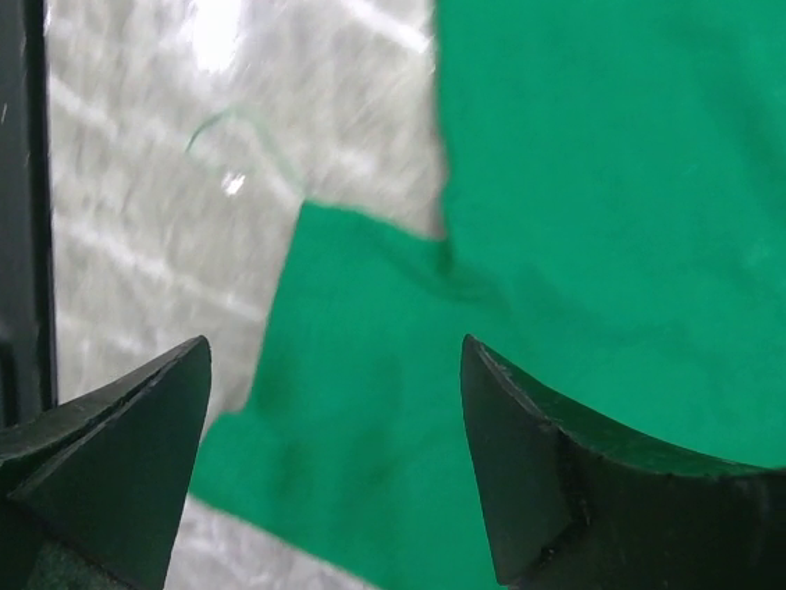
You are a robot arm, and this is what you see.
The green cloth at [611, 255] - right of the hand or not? Yes.
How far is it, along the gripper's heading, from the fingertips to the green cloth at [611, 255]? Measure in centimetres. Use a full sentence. Along the gripper's pointing direction, the green cloth at [611, 255] lies ahead of the fingertips by 7.3 cm.
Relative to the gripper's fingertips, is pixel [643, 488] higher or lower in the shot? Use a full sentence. In the shot, pixel [643, 488] appears lower than the gripper's fingertips.
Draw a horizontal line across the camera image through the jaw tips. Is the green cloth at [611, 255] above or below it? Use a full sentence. The green cloth at [611, 255] appears above the jaw tips in the camera image.
